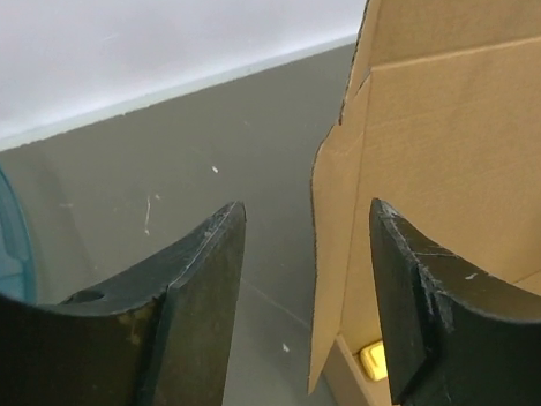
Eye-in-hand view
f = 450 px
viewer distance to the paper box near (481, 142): 24.3 cm
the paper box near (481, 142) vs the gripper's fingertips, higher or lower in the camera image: higher
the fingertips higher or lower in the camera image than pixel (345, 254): higher
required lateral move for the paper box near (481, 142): right
